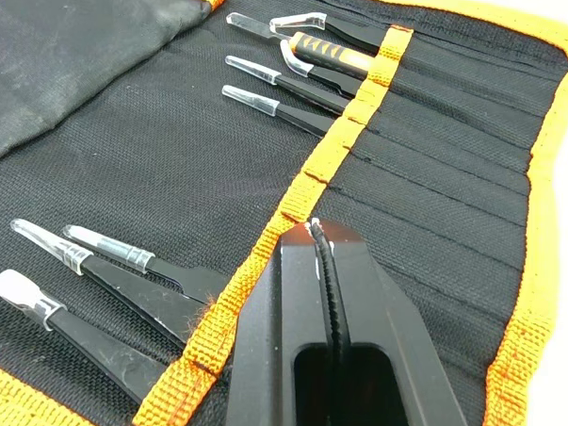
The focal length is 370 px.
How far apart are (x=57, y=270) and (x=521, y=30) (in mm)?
202

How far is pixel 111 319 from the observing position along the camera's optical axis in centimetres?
9.2

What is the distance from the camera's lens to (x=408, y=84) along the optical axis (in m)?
0.15

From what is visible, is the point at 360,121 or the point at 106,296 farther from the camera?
the point at 360,121

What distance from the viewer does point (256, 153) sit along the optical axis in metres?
0.13

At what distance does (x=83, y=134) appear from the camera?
129mm

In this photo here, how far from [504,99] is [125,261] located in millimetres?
153

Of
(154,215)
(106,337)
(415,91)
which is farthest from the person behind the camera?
(415,91)

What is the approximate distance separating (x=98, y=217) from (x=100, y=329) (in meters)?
0.04

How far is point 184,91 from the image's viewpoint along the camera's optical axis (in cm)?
14.5

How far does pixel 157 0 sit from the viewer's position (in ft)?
0.55

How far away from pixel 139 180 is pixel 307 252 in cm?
7.0

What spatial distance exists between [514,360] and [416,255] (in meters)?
0.03

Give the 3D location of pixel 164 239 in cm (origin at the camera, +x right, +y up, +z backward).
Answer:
(-3.5, -0.8, -10.6)

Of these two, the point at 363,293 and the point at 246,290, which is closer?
the point at 363,293

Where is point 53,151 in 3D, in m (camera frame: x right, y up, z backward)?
(-0.080, 0.021, -0.124)

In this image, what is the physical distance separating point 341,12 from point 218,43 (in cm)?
6.1

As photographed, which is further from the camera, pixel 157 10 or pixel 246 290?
pixel 157 10

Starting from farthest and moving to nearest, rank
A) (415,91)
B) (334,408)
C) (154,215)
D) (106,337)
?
(415,91) → (154,215) → (106,337) → (334,408)

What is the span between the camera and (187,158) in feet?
0.41

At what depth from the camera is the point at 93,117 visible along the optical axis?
0.438 feet

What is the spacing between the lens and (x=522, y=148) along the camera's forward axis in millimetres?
137

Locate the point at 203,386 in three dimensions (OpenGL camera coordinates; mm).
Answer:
(-18, -38, -80)
